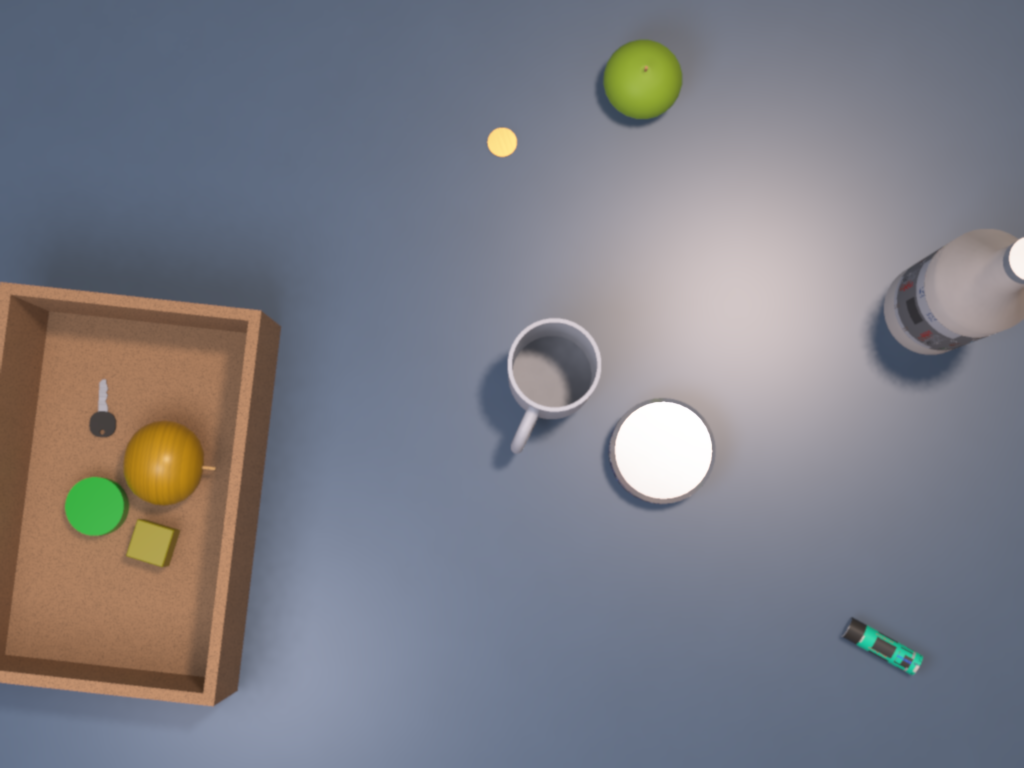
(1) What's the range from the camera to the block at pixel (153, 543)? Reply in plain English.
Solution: The depth is 147cm.
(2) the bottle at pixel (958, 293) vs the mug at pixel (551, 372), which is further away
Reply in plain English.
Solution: The mug, it's more distant.
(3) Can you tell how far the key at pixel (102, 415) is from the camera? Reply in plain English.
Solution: Maybe 151cm.
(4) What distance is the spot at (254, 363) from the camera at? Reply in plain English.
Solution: Looks like 140cm.
